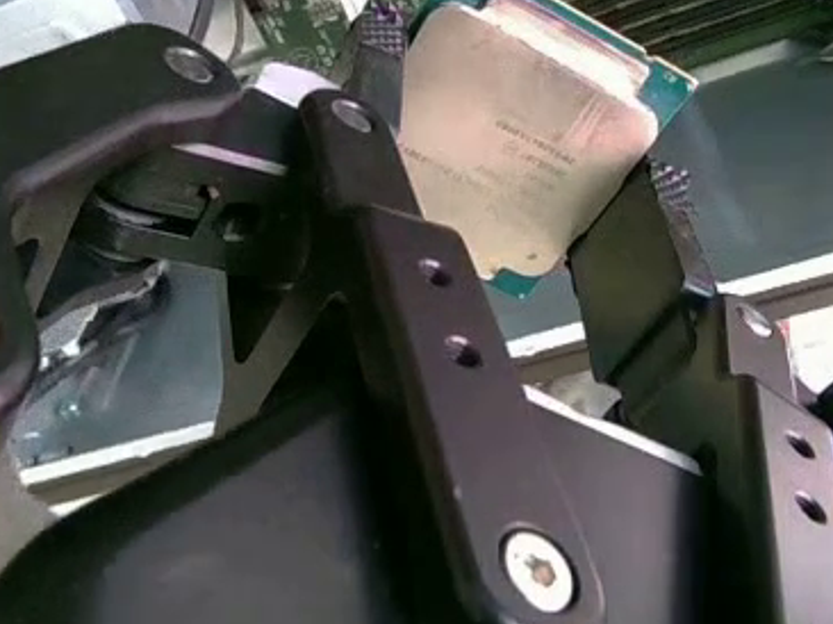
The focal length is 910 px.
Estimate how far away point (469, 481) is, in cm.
6.6
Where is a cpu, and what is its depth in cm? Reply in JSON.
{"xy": [517, 140], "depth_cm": 14.5}
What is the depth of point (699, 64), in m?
0.385
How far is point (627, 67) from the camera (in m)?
0.141
